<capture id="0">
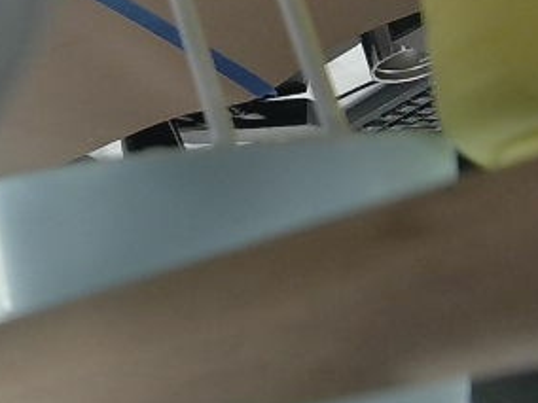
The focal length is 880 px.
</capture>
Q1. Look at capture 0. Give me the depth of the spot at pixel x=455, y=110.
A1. 10.7 centimeters

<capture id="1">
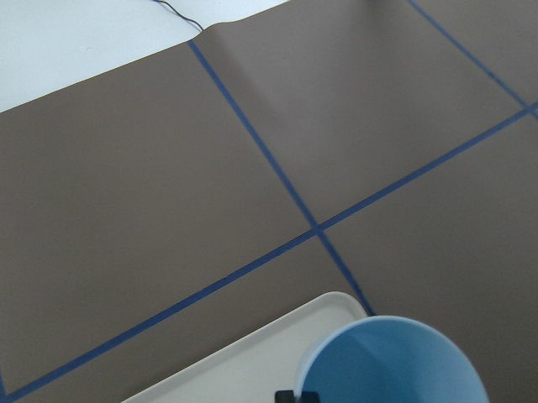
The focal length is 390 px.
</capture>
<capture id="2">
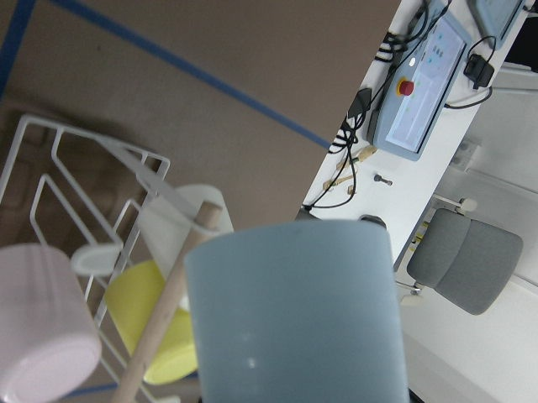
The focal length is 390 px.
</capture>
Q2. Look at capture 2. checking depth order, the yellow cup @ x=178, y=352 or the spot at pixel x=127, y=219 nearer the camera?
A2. The yellow cup @ x=178, y=352

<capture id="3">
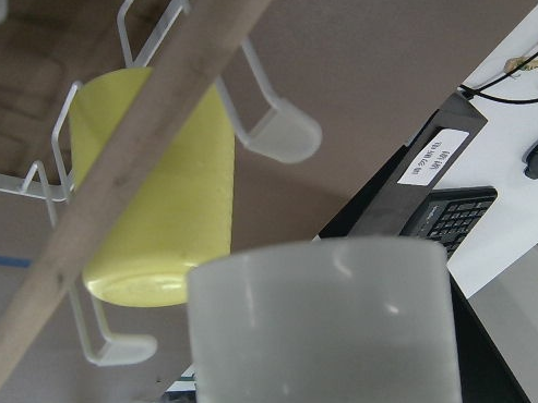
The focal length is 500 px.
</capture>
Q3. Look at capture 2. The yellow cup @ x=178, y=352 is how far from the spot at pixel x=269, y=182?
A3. 27.4 centimeters

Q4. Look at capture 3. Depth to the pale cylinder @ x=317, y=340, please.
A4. 10.4 centimeters

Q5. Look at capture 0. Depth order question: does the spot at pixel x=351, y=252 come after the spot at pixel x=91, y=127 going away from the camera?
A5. Nope

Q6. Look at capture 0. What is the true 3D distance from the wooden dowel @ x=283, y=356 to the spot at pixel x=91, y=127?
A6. 41.6 centimeters

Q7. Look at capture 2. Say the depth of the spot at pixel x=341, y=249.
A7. 10.7 centimeters

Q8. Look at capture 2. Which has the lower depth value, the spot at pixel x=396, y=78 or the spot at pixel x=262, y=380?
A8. The spot at pixel x=262, y=380

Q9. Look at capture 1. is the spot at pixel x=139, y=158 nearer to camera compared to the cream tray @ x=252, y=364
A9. Nope

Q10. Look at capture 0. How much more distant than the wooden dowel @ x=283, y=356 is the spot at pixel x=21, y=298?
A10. 2.9 centimeters

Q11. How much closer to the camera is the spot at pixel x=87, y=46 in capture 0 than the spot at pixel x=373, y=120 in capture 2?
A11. 39.1 centimeters

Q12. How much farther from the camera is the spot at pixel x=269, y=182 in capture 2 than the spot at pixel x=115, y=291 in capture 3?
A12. 31.9 centimeters

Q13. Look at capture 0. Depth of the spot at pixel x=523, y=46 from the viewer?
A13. 9.8 centimeters

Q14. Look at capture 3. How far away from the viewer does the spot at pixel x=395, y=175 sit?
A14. 54.2 centimeters

